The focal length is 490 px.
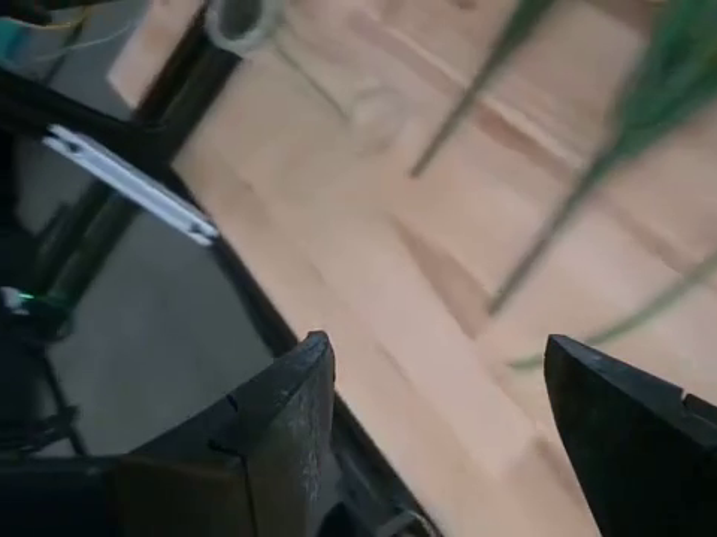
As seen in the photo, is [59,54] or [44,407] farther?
[59,54]

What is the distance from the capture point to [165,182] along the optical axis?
515mm

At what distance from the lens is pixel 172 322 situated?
1687 mm

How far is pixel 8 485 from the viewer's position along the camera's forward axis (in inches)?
1.47

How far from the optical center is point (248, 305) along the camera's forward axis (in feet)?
1.404

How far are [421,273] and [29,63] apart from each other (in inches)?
121.96

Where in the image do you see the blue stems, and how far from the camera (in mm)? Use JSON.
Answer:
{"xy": [632, 134], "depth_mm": 263}

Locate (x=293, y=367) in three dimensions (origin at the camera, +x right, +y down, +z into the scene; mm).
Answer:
(-11, 18, 87)

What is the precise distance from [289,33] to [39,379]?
7.118ft

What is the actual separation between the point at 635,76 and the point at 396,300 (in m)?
0.205

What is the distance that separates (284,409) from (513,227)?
10.46 inches

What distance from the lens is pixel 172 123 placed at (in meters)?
0.491

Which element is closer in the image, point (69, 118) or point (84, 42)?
point (69, 118)

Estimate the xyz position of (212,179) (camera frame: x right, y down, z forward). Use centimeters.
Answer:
(-13.8, -8.5, 47.7)

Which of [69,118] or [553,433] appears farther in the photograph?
[69,118]

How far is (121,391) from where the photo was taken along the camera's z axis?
1789mm

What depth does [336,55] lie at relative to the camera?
0.413m

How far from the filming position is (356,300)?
0.368 m
